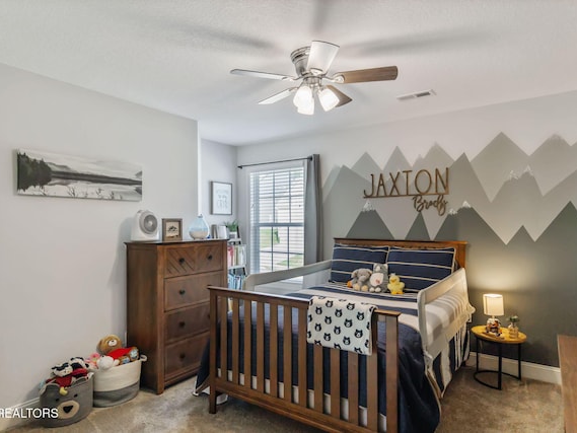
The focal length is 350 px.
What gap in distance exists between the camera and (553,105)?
280cm

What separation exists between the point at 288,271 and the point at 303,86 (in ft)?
5.53

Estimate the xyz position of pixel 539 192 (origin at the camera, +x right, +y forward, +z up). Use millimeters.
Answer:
(2088, 2856, 202)

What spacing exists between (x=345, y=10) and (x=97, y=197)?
223 centimetres

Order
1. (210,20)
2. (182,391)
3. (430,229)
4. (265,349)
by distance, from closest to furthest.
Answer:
(210,20), (265,349), (182,391), (430,229)

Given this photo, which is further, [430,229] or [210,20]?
[430,229]

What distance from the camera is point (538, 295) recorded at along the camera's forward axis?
2863 millimetres

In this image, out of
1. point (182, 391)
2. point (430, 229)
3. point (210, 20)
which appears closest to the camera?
point (210, 20)

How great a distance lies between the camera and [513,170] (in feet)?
9.70

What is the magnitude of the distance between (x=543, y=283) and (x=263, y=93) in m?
2.78

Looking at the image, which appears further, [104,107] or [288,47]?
[104,107]

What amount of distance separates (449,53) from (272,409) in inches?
95.1

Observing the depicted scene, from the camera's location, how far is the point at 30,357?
235cm

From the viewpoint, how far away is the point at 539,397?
2.53m

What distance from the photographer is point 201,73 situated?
7.93 feet

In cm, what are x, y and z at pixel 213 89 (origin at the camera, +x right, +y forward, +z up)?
(-59, 271, 99)

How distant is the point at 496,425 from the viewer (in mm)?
2174

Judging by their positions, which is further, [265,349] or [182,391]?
[182,391]

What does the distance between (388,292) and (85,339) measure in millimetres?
2472

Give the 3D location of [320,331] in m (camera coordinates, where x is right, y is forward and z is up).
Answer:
(0.17, 1.86, -0.62)

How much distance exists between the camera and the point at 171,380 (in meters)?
2.76

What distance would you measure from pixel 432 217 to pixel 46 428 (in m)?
3.42

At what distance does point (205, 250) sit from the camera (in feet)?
10.0
